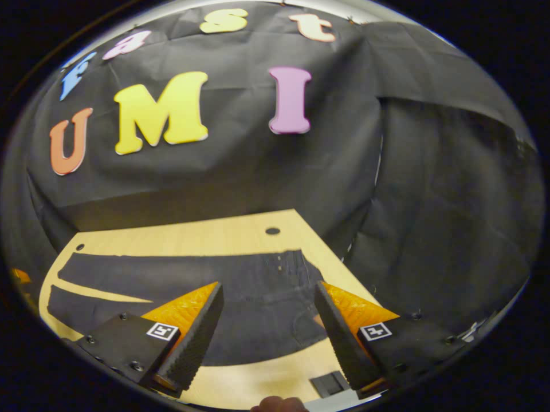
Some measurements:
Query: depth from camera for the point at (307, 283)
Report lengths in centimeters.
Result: around 39.8 cm
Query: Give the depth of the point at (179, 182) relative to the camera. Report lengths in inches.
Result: around 22.7 in
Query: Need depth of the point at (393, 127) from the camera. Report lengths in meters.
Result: around 0.645 m
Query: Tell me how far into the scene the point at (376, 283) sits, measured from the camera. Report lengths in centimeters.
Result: around 89.1 cm
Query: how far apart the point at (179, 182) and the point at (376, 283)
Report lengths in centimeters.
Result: around 116.7 cm
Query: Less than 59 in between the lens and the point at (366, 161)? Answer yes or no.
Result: yes
